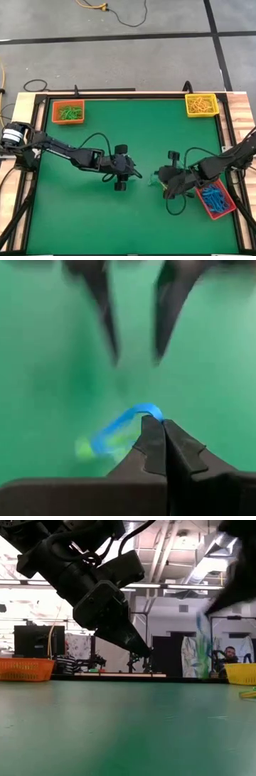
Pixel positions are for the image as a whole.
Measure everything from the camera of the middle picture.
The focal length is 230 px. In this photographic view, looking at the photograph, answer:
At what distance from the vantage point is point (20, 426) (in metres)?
0.20

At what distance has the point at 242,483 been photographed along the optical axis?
0.04 meters

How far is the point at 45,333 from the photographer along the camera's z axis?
0.25m

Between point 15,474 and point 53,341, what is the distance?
0.13 meters

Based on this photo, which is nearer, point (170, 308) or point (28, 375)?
point (170, 308)

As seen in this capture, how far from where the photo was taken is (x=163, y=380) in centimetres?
25.5

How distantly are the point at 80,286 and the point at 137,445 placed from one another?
265 mm

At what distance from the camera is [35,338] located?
0.788 feet

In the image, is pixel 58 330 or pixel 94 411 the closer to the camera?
pixel 94 411

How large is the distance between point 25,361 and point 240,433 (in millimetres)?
236

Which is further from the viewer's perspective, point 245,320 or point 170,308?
point 245,320

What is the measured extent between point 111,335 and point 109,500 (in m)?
0.16

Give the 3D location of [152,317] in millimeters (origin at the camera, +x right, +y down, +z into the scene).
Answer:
(32, -91, 296)

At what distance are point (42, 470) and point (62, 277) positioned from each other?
0.23m

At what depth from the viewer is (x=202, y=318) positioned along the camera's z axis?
1.057ft

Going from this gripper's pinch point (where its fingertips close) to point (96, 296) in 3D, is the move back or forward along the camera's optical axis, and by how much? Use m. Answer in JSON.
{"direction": "forward", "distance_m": 0.057}

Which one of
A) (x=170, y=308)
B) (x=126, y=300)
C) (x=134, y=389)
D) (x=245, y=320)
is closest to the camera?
(x=170, y=308)

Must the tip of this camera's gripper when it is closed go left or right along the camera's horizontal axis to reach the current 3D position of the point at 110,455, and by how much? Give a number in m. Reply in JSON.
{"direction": "left", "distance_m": 0.031}

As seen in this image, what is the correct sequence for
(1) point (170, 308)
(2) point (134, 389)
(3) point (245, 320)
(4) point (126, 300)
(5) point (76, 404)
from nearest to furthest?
(1) point (170, 308) < (5) point (76, 404) < (2) point (134, 389) < (4) point (126, 300) < (3) point (245, 320)

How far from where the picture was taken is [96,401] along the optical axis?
0.22m

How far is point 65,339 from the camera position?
249 mm

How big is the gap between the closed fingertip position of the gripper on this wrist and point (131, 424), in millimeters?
116

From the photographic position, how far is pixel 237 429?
250mm

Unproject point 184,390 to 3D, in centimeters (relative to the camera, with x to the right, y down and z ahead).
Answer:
(6.4, 0.3, 25.6)

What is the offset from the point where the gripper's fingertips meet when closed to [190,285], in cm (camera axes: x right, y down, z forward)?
(3.0, -9.4, 5.9)

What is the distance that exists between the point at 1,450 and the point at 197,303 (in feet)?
1.00

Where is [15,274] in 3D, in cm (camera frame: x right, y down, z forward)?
(-13.0, -13.1, 27.2)
